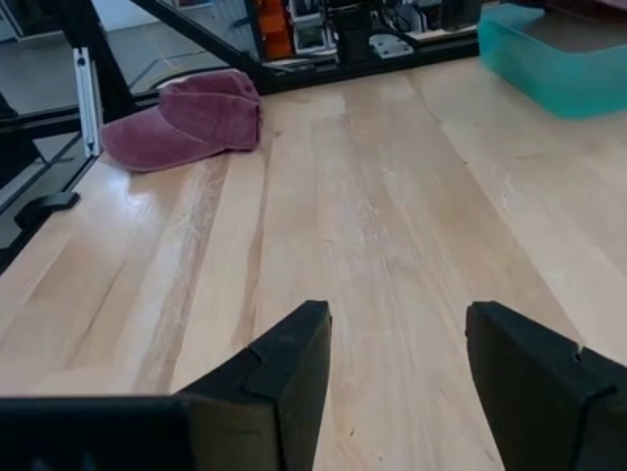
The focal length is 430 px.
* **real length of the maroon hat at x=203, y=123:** 186 mm
